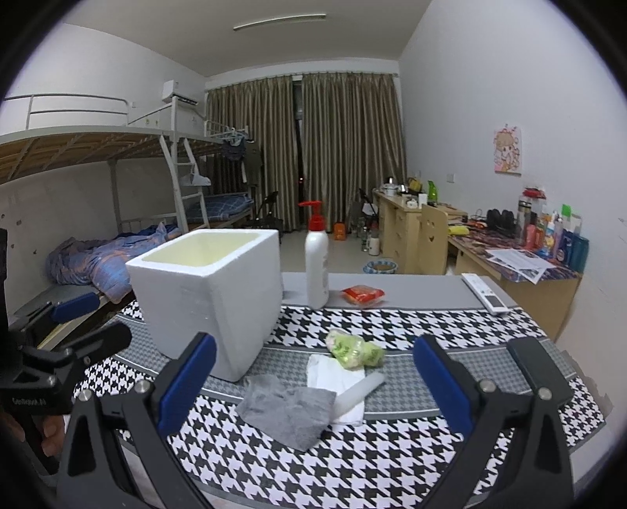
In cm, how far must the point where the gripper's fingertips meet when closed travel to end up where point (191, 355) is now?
6.8

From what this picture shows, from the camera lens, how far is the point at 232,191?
12.651 feet

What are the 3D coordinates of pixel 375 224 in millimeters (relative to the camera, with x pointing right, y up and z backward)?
(815, 551, -3085)

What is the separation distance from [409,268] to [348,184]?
226.5cm

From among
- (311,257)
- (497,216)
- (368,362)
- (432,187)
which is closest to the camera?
(368,362)

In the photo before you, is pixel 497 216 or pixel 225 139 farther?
pixel 225 139

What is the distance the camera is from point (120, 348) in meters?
0.10

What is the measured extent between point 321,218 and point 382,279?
9.57 inches

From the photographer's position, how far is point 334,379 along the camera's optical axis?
27.9 centimetres

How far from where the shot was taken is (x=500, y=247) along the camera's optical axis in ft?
2.62

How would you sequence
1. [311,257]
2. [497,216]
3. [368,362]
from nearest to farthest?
[368,362]
[311,257]
[497,216]

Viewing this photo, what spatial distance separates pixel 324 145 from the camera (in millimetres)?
3451

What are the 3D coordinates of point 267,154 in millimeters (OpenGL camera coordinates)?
(-773, 1836, -3598)

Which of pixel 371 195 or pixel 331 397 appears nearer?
pixel 331 397

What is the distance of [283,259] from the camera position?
2.86 m

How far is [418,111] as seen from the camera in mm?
2467

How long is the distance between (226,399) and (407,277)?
1.601ft

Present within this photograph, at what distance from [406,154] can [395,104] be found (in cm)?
88.2

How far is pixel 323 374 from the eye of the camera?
0.941 ft

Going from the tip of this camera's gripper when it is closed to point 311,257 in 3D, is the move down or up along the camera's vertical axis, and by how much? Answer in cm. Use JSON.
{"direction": "up", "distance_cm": 5.3}

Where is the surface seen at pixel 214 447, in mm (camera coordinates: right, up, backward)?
(-107, -195, -187)

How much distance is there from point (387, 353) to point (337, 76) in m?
4.17

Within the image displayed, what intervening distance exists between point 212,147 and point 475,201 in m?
3.08

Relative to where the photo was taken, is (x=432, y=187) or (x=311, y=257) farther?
(x=432, y=187)

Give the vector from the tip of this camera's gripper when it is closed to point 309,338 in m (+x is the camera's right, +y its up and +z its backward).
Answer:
(-0.009, -0.079, -0.246)

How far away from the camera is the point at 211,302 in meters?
0.23

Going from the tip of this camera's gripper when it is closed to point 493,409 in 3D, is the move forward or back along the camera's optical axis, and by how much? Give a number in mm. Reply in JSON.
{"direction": "back", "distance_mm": 79}
